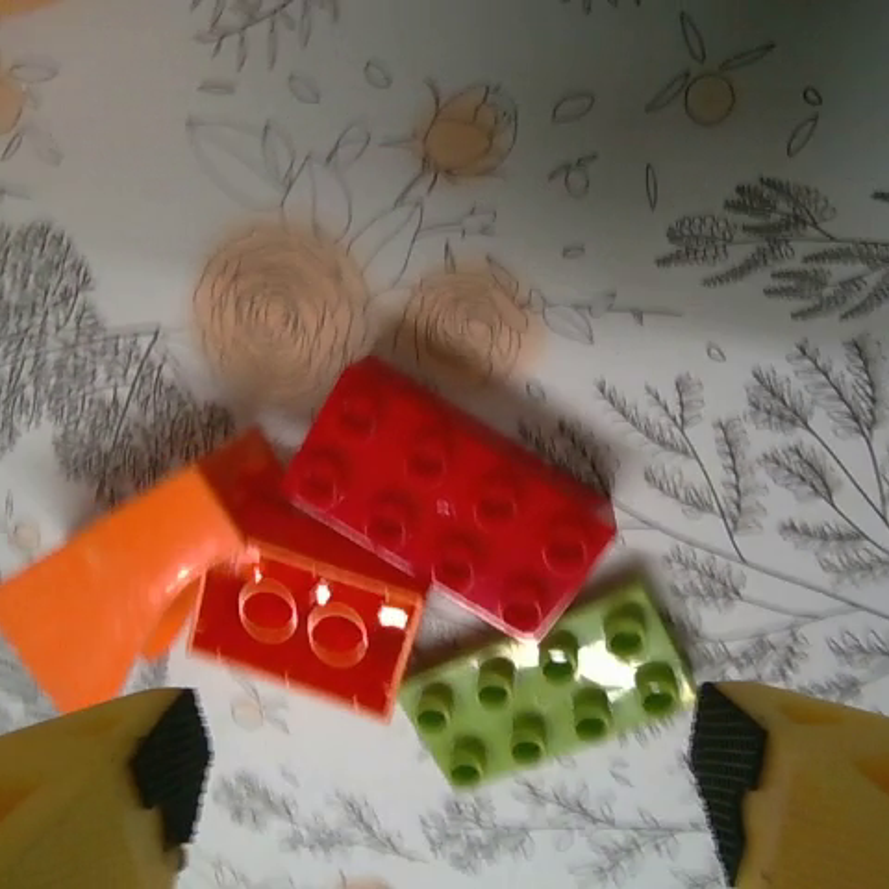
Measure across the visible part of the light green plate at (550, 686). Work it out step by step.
True size ≈ 6.3 cm
Edges: (429, 751), (672, 633)
Apparent size = √((672 - 429)² + (751 - 633)²) = 270 px
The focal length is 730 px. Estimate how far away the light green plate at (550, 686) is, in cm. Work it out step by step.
Depth = focal length · true size / apparent size = 730 · 6.3 / 270 = 17.0 cm
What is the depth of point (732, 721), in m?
0.08
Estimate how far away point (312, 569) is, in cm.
14.8
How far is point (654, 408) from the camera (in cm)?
15.3
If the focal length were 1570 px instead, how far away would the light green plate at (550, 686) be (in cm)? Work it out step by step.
Depth = focal length · true size / apparent size = 1570 · 6.3 / 270 = 36.6 cm
